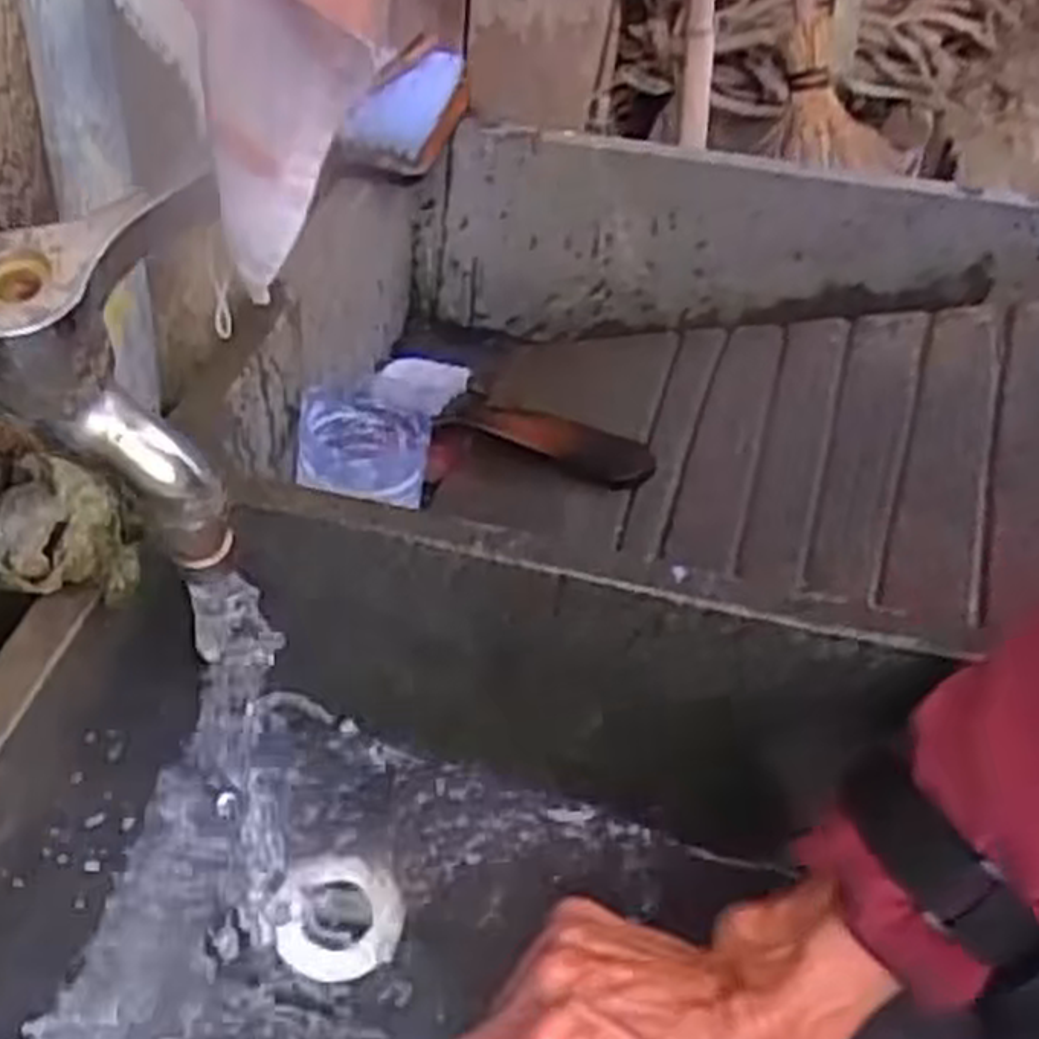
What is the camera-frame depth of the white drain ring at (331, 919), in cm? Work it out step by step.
Edges: (272, 918), (405, 918)
Actual size across the line of sight ≈ 5.9 cm
Apparent size = 405 − 272 = 133 px
Focal length ≈ 1220 px
Depth = focal length × actual size ÷ apparent size = 1220 × 5.9 ÷ 133 = 54.1 cm
